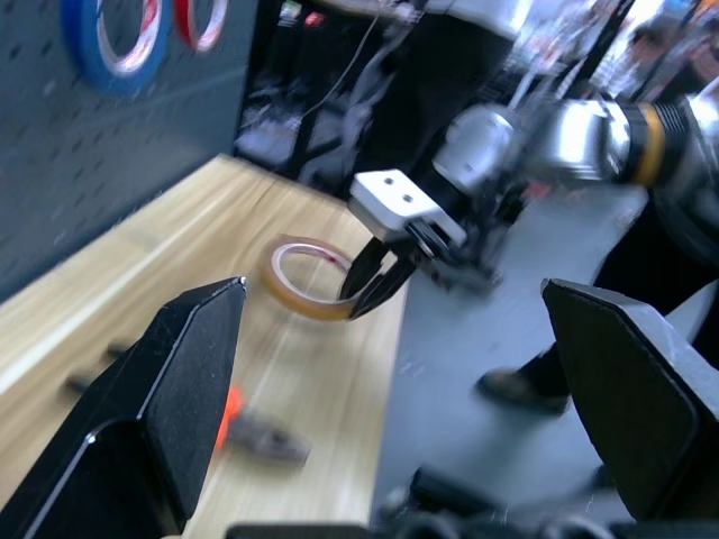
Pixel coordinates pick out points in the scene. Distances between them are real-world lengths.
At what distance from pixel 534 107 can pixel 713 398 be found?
1.038 feet

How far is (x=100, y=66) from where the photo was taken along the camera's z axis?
274 mm

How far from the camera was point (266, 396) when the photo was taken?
0.32 m

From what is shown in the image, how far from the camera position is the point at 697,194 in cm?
33.5

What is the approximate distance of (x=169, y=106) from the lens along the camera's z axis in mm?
442

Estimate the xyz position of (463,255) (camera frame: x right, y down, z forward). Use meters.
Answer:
(0.075, -0.011, 0.313)

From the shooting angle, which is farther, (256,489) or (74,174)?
(74,174)

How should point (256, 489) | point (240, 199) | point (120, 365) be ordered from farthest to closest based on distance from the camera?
point (240, 199), point (256, 489), point (120, 365)

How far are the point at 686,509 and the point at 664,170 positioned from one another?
1.120ft

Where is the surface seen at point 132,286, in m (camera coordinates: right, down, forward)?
(-0.185, 0.013, 0.362)

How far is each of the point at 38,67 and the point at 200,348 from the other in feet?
0.98

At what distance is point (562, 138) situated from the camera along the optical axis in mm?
313

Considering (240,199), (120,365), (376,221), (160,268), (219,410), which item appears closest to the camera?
(120,365)

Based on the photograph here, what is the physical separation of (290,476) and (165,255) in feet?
0.78

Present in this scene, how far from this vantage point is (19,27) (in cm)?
25.4

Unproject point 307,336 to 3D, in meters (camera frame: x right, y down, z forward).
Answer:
(-0.042, 0.055, 0.375)

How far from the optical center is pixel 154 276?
0.38 metres

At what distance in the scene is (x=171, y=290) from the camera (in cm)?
37.1

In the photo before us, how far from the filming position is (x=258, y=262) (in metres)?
0.44

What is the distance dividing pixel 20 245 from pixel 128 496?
1.089 ft

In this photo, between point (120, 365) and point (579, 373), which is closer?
point (120, 365)

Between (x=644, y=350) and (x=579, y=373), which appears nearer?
(x=644, y=350)

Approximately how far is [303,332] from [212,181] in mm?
268
